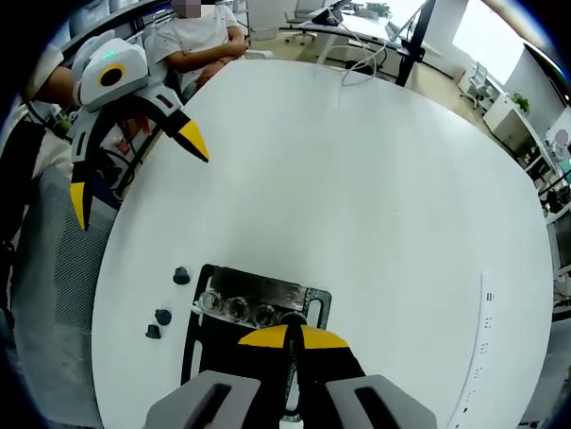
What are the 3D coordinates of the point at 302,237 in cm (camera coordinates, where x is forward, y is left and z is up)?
(21.5, -1.8, -2.5)

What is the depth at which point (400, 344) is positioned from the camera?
0.161m

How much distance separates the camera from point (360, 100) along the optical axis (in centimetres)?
33.4

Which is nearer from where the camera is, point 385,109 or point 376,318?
point 376,318

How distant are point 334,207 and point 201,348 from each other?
0.714ft

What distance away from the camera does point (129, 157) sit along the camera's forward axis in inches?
42.26

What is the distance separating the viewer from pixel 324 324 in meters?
0.172

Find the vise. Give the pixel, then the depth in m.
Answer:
(192, 341), 0.162 m

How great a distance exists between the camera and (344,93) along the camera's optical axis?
1.127 ft

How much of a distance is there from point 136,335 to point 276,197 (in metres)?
0.250

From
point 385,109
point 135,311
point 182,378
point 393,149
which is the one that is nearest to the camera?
point 182,378

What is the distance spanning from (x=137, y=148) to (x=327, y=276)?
1597 mm

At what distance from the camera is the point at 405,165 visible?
0.863 feet

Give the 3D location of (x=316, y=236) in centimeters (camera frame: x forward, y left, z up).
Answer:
(21.5, -3.4, -2.4)

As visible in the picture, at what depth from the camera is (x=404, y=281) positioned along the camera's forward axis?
192mm

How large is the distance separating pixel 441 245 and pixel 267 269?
0.759 feet

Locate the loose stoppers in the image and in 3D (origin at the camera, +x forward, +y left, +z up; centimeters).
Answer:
(163,317), at (16.7, 13.4, -10.8)

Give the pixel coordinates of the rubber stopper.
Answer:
(295, 317)

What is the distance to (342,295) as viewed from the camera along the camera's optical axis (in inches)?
7.42
